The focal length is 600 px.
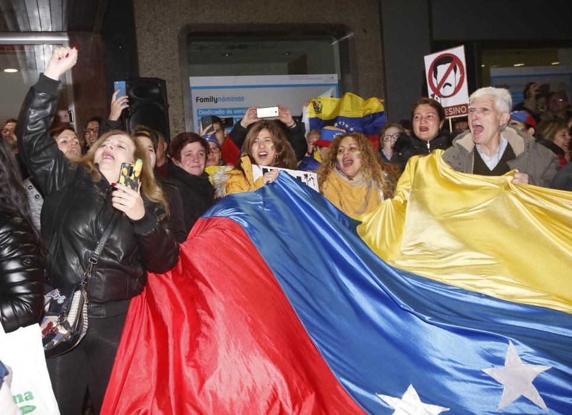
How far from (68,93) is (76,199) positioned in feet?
25.1

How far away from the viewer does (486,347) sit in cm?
324

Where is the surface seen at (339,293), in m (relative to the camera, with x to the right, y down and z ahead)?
(0.30, 0.49, 3.38)

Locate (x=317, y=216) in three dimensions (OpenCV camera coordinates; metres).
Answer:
(0.19, 0.05, 3.70)

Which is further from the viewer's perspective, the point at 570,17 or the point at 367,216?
the point at 570,17

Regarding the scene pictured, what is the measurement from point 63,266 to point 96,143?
805 mm

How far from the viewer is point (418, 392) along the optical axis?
309 cm

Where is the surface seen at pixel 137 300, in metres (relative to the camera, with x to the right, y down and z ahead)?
(-0.73, 0.46, 2.95)

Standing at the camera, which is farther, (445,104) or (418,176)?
(445,104)

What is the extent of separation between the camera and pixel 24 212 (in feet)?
7.20

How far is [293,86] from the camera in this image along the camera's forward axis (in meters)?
10.0

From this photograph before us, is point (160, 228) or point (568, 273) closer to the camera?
point (160, 228)

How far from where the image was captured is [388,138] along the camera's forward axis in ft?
20.6

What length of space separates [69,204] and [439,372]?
2061 millimetres

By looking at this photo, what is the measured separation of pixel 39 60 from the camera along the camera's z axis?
948 centimetres

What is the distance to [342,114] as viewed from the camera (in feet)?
23.4

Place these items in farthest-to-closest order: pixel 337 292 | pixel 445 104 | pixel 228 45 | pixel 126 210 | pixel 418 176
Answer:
pixel 228 45, pixel 445 104, pixel 418 176, pixel 337 292, pixel 126 210

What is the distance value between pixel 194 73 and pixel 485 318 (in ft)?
23.5

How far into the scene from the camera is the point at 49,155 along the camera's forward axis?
2.76m

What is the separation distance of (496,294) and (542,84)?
8659 millimetres

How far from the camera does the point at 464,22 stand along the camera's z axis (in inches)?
415

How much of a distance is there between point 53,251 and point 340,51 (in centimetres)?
833

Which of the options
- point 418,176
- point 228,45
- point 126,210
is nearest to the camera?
point 126,210
